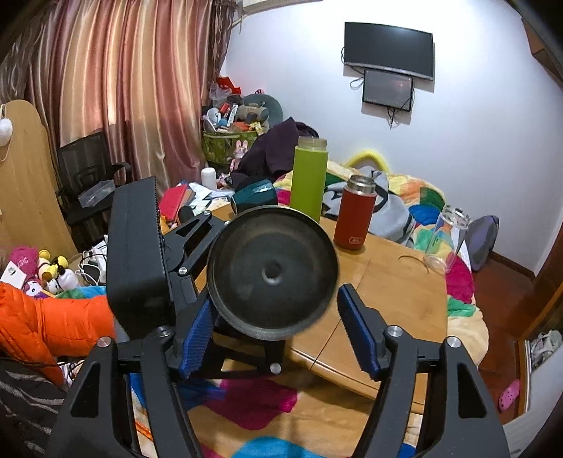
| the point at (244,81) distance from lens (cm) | 190.7 |
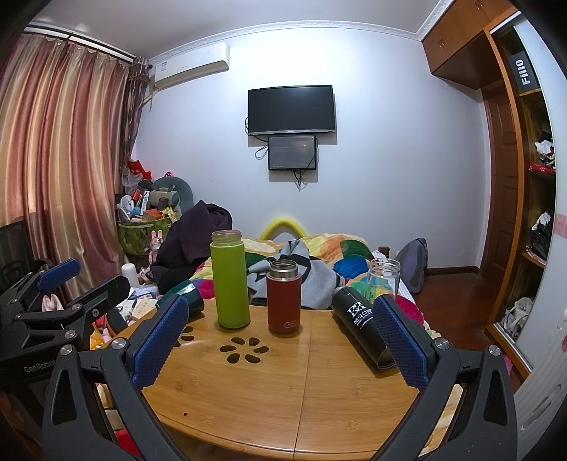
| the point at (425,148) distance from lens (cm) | 155.0 |
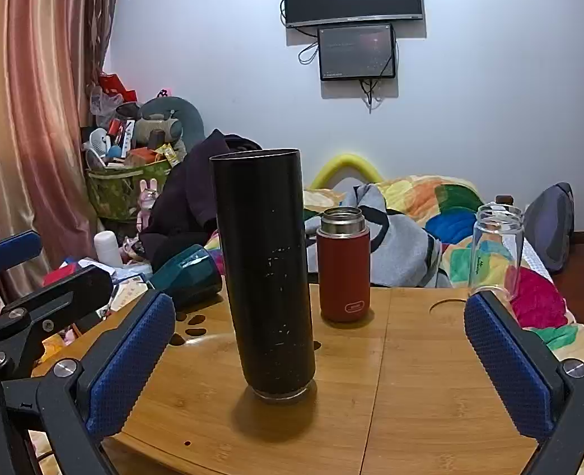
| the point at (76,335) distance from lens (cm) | 69.5 |
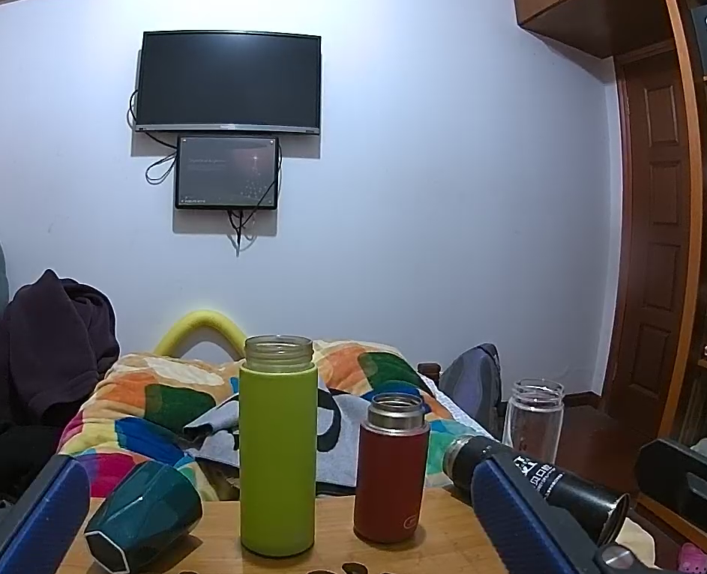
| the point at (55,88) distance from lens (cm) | 152.2 |
